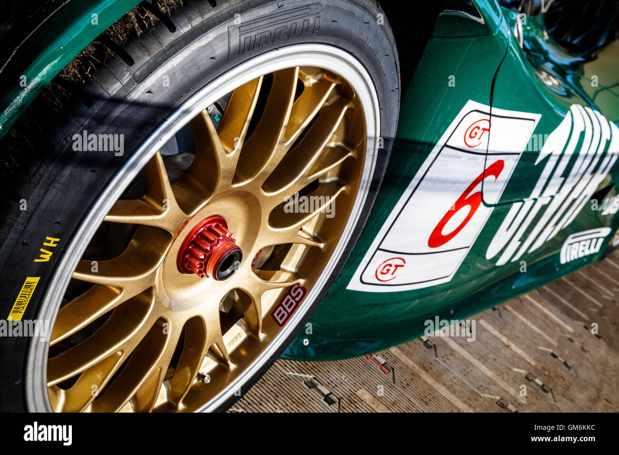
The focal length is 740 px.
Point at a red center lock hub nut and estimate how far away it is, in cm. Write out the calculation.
Pixel: (210, 250)
Edge pixels: (181, 271), (232, 234)
Apparent size = √((232 - 181)² + (271 - 234)²) = 63 px
Actual size ≈ 7.0 cm
Depth = focal length × actual size / apparent size = 740 × 7.0 / 63 = 82.2 cm
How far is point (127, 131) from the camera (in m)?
0.64
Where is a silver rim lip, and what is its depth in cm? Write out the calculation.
Pixel: (153, 145)
Edge pixels: (24, 388), (356, 59)
Apparent size = √((356 - 24)² + (388 - 59)²) = 467 px
Actual size ≈ 45.1 cm
Depth = focal length × actual size / apparent size = 740 × 45.1 / 467 = 71.5 cm
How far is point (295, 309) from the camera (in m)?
1.02
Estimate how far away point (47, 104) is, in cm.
61.4
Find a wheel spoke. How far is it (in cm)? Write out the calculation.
Pixel: (269, 129)
Edge pixels: (251, 177), (295, 67)
Apparent size = √((295 - 251)² + (177 - 67)²) = 118 px
Actual size ≈ 13.3 cm
Depth = focal length × actual size / apparent size = 740 × 13.3 / 118 = 83.4 cm
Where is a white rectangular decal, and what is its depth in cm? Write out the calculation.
Pixel: (445, 201)
Edge pixels: (381, 290), (513, 112)
Apparent size = √((513 - 381)² + (290 - 112)²) = 222 px
Actual size ≈ 32.6 cm
Depth = focal length × actual size / apparent size = 740 × 32.6 / 222 = 108.7 cm
